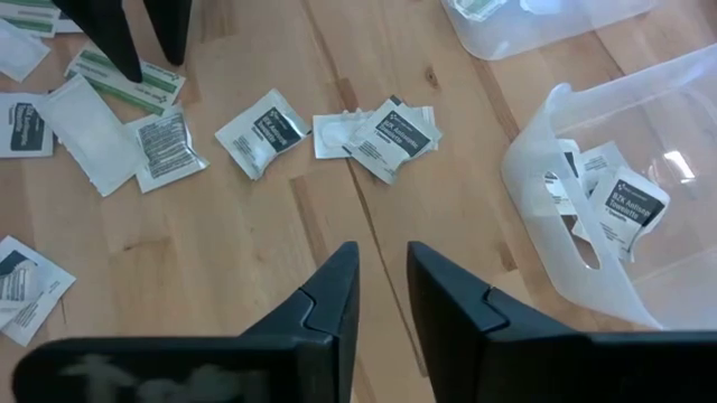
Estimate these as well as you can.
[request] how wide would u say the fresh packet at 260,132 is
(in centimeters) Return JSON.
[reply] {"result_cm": 5.6}
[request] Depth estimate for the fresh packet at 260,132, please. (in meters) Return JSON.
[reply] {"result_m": 0.267}
